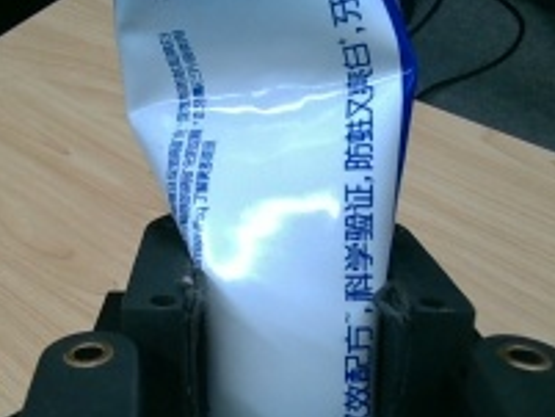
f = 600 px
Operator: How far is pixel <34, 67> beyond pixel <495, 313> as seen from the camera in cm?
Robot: 17 centimeters.
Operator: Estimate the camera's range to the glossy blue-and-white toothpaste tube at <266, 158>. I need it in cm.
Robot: 8 centimeters.
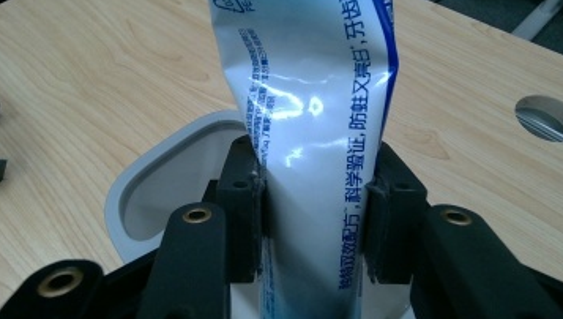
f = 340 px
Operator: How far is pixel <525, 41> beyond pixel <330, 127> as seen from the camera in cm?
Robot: 25 centimeters.
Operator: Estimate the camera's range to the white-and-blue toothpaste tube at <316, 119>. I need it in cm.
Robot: 8 centimeters.
